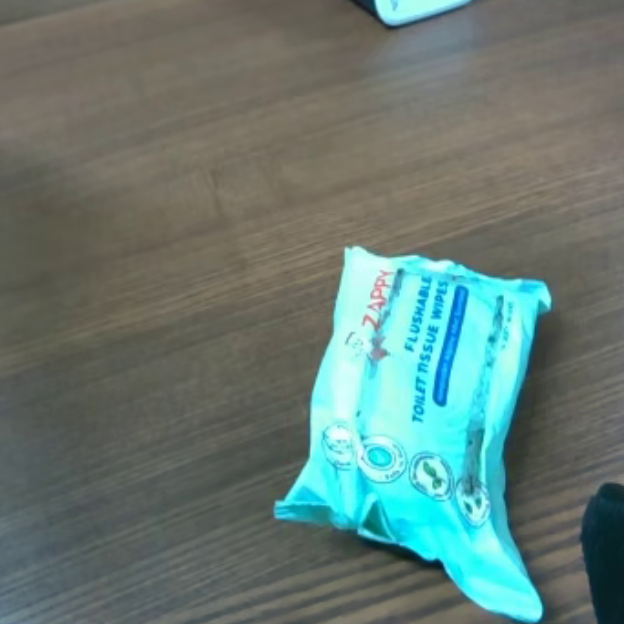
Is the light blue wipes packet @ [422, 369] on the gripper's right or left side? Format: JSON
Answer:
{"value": "right"}
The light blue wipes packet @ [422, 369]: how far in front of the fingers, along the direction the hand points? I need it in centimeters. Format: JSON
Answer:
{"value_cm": 9.2}
